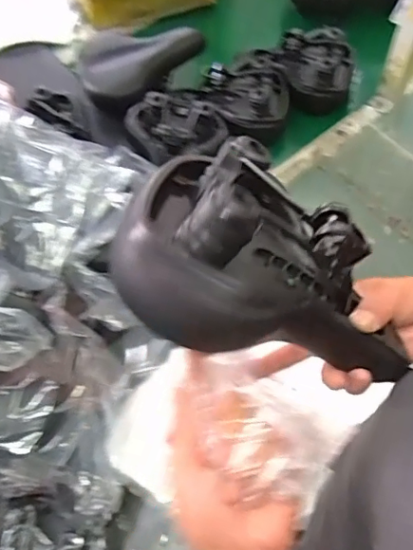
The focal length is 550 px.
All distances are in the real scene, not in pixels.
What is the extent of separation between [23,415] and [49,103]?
1.992ft

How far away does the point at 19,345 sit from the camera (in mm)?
643

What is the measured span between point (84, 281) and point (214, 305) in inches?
18.54

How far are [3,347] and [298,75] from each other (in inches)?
31.53

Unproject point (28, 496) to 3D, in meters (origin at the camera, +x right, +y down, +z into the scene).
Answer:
(-0.222, 0.282, 0.689)

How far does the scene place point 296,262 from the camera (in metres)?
0.432

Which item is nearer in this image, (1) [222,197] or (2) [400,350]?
(1) [222,197]

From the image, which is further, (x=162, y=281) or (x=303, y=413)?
(x=303, y=413)

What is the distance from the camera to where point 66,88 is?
1.144m

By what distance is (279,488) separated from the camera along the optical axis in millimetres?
359

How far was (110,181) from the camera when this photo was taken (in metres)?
0.805

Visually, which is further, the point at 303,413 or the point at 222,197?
the point at 303,413

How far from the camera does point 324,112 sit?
1.110 meters

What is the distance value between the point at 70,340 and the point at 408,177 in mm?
696

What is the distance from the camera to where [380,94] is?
3.622 ft

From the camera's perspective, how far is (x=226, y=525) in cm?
35.2

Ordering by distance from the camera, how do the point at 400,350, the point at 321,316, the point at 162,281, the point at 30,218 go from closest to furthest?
the point at 162,281 → the point at 321,316 → the point at 400,350 → the point at 30,218

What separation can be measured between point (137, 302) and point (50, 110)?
743mm

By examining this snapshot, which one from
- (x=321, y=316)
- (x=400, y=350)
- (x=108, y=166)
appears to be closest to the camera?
(x=321, y=316)

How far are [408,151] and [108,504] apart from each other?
821 millimetres

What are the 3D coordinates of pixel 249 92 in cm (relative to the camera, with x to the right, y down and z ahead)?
(8.3, -32.7, 101.8)

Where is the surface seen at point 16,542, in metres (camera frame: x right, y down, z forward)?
(-0.227, 0.326, 0.656)

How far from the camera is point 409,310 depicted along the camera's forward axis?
44.0 cm
